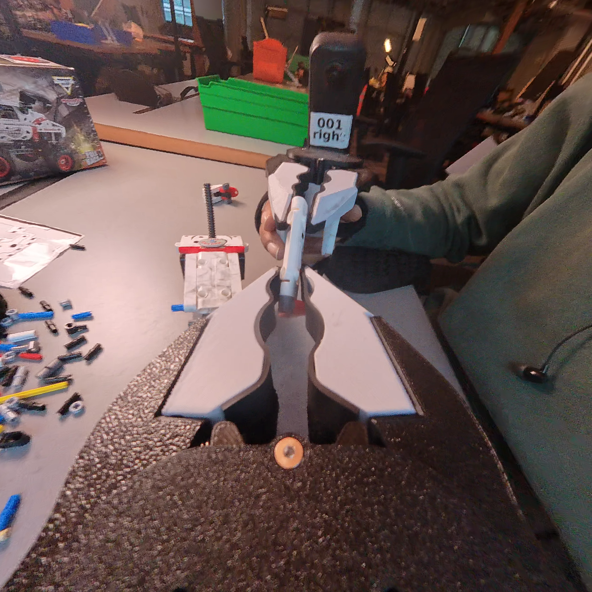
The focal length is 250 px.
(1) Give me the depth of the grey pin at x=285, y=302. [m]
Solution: roughly 0.131 m
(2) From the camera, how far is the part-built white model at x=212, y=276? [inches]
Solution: roughly 7.4 in
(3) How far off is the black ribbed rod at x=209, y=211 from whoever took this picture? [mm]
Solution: roughly 256 mm
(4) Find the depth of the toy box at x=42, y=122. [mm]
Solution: roughly 383 mm
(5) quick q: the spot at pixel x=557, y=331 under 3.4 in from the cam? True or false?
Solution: false
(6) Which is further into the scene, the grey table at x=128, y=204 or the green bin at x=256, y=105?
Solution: the green bin
